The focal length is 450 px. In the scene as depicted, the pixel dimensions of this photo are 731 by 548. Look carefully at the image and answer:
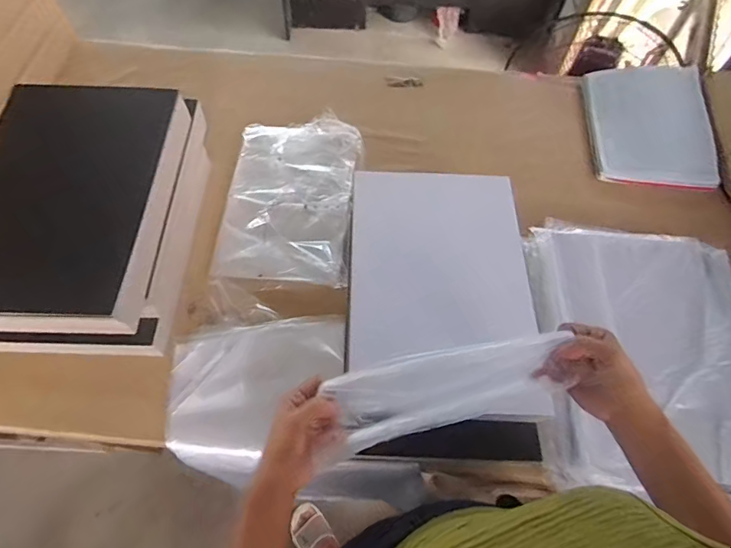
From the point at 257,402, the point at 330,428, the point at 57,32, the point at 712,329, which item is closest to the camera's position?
the point at 330,428

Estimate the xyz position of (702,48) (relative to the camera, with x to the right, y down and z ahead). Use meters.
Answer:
(1.077, -0.723, 1.472)

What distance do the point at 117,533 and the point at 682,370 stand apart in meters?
1.603

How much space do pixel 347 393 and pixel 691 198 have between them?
0.787 m

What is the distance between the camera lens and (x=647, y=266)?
78.3 cm

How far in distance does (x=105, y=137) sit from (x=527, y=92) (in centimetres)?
82.6

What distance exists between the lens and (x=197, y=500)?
141.9 cm

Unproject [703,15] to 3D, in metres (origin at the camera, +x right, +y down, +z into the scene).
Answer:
(1.248, -0.955, 1.698)

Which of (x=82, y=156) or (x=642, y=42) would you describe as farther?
(x=642, y=42)

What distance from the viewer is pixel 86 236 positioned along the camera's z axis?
0.729 metres

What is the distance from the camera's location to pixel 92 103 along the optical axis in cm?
70.9

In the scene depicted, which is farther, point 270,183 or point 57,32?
point 57,32

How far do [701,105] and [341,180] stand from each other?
0.767 metres

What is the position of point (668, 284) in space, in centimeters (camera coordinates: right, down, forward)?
(50.6, 1.7, 76.7)

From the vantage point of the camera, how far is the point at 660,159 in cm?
96.8

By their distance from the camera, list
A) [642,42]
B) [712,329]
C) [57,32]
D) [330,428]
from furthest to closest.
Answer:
1. [642,42]
2. [57,32]
3. [712,329]
4. [330,428]

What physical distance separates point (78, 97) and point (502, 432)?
0.803m

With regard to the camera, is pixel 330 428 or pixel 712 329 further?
pixel 712 329

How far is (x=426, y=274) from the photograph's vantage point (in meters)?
0.833

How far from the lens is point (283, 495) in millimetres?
425

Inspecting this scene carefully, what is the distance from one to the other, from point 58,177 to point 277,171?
1.146 ft

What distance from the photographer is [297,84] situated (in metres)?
1.127

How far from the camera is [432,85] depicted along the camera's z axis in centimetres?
105.2
